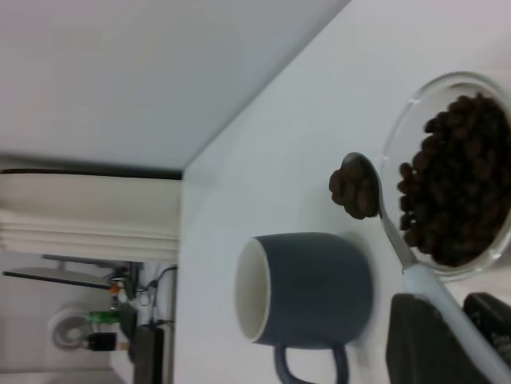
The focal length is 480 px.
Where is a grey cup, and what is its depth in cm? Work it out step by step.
Position in the image: (304, 284)
Edge pixels: (236, 308), (371, 308)
Size in pixels = 371 - 236 = 135 px
Physical size ≈ 10.6 cm
Depth = focal length * physical size / size in pixels = 480 * 10.6 / 135 = 37.7 cm
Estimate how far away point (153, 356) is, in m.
1.347
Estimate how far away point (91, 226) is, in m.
0.906
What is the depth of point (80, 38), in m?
0.534
